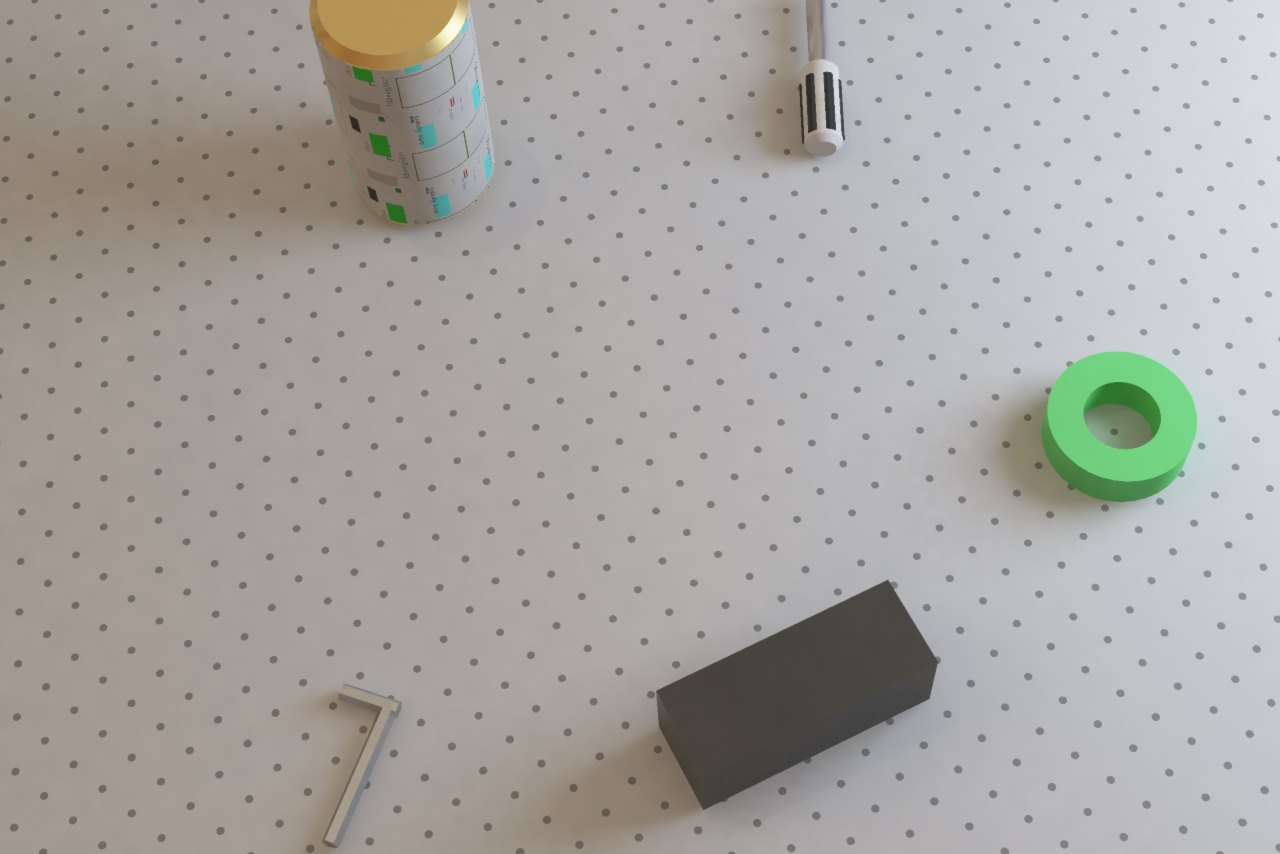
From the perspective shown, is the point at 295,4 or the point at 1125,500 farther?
the point at 295,4

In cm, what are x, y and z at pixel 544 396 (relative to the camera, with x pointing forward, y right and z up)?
(93.1, -4.1, 1.3)

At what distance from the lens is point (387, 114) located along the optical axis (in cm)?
89.7

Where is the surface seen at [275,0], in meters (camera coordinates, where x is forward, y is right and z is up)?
(1.040, -0.176, 0.206)

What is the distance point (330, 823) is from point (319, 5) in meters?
0.331

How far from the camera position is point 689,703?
820 millimetres

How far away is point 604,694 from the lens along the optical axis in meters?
0.865

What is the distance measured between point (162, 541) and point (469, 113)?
0.224 metres

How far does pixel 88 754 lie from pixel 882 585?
0.324m

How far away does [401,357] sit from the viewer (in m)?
0.942

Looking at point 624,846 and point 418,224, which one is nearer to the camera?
point 624,846

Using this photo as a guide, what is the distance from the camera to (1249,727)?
849 mm

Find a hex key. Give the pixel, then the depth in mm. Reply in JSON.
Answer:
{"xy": [365, 758], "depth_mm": 848}

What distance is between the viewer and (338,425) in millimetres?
927

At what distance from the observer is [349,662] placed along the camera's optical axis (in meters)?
0.875

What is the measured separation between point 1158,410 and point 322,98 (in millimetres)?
411

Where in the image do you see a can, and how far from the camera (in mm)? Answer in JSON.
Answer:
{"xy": [407, 104], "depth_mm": 891}

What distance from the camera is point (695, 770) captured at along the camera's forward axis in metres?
0.815

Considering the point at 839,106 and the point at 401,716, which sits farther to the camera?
the point at 839,106
